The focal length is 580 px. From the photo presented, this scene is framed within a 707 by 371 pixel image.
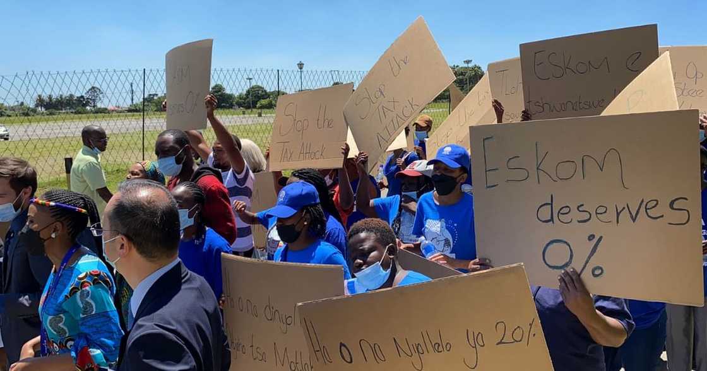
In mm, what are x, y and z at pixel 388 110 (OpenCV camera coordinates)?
(263, -561, 4320)

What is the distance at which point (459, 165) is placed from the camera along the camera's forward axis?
3590mm

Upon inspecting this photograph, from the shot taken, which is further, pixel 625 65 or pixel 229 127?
pixel 229 127

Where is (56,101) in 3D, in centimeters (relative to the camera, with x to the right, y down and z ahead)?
(-603, -170, 1170)

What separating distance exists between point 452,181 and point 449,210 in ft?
0.61

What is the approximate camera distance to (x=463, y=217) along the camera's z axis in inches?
137

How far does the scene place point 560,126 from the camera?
2117 mm

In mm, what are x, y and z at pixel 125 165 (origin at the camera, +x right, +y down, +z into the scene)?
(-5850, -511, 14820)

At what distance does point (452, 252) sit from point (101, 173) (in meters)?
4.56

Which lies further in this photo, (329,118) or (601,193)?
(329,118)

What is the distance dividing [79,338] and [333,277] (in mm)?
1137

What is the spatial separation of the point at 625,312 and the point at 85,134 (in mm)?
6045

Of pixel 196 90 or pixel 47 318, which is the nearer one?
pixel 47 318

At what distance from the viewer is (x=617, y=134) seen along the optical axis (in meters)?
2.01

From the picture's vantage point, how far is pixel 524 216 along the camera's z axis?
219cm

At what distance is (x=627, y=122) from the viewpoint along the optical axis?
198cm

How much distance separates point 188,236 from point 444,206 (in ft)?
5.09

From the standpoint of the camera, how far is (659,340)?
3.54 metres

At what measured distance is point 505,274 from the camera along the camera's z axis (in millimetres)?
1864

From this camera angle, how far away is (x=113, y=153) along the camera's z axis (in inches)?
637

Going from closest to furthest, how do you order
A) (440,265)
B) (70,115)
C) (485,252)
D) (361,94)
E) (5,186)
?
(485,252) < (440,265) < (5,186) < (361,94) < (70,115)

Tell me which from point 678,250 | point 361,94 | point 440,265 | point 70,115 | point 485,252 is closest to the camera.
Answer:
point 678,250

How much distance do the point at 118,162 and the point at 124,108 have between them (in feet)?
13.4
